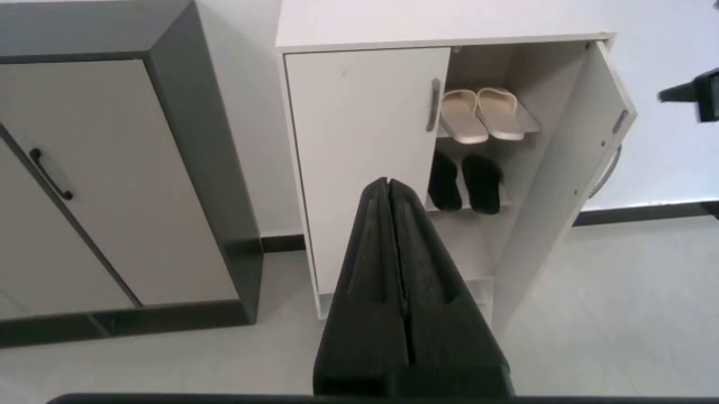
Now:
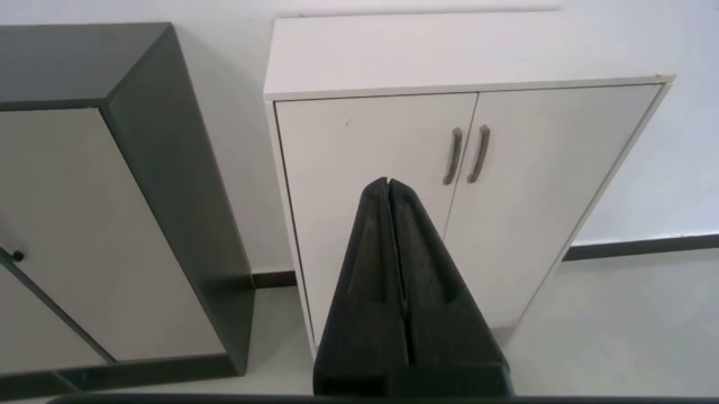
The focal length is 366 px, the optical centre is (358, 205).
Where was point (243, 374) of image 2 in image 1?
[253, 322]
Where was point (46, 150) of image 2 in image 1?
[99, 96]
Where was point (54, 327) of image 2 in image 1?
[92, 267]
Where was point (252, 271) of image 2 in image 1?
[260, 234]
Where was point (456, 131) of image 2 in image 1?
[435, 81]
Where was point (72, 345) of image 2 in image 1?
[105, 286]
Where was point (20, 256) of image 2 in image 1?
[70, 196]
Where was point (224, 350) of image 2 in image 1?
[237, 297]
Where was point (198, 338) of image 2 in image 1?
[215, 285]
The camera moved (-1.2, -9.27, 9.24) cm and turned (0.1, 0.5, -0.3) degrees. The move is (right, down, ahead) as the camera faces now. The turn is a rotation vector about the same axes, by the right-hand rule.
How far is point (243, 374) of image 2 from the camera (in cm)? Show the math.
Same point in image 1: (253, 322)
Lens distortion: small
With the camera's turn undone = (253, 322) rotated by (-0.1, -0.5, 0.3) degrees = (249, 322)
Shift in y = 322 - 374 = -52 px
Pixels from centre = 322 - 205 = 117 px
Depth = (focal length * move down - pixels from centre * move ahead) / shift = (366 * (-9.27) - 117 * 9.24) / (-52) = (-3392.82 - 1081.08) / (-52) = -4473.9 / (-52) = 86.0 cm
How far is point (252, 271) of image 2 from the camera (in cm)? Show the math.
Same point in image 1: (260, 234)
Lens distortion: small
With the camera's turn undone = (260, 234) rotated by (-0.1, -0.5, 0.3) degrees = (256, 234)
Shift in y = 234 - 271 = -37 px
Pixels from centre = 234 - 205 = 29 px
Depth = (focal length * move down - pixels from centre * move ahead) / shift = (366 * (-9.27) - 29 * 9.24) / (-37) = (-3392.82 - 267.96) / (-37) = -3660.78 / (-37) = 98.9 cm
